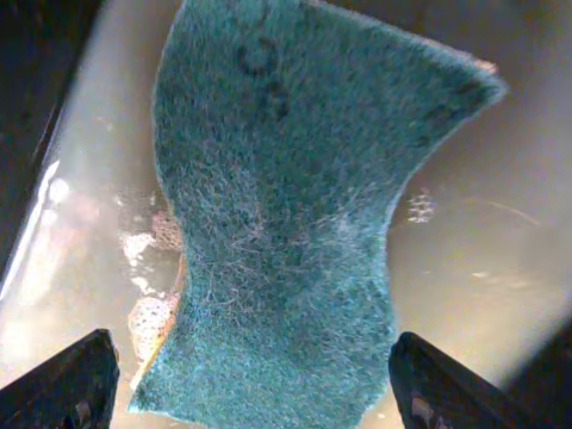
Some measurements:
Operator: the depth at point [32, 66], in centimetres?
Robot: 8.9 centimetres
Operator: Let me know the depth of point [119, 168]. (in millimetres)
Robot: 112 millimetres
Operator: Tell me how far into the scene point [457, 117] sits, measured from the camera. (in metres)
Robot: 0.113 metres
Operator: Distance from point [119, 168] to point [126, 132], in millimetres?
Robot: 11 millimetres
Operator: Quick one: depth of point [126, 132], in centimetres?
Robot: 10.9 centimetres
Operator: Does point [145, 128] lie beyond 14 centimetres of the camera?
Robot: no
